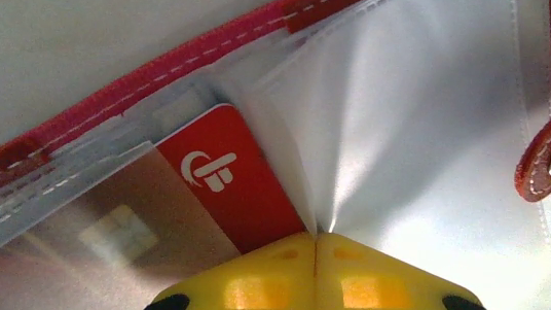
Forward distance along the gripper's pointing direction, fingertips to the wallet? (Unit: cm)
1.0 centimeters
in gripper frame, up/down to the red credit card? (Unit: cm)
up: 3.1 centimeters
Left/right offset of the red credit card with respect to the end effector? (Unit: cm)
left: 1.9 centimeters
How far must the arm move sideways so the gripper is aligned with the wallet? (Unit: cm)
right: 2.3 centimeters
